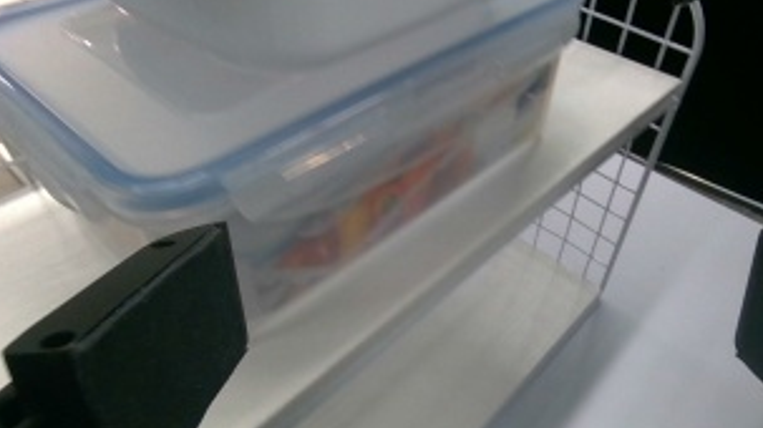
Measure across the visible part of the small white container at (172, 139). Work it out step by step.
Physical span: about 18.8 cm
Opposite edges: (24, 161), (535, 132)
Span in pixels = sqrt((535 - 24)^2 + (161 - 132)^2) = 512 px
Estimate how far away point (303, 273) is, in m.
0.174
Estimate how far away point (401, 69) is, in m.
0.164
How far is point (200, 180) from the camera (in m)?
0.124
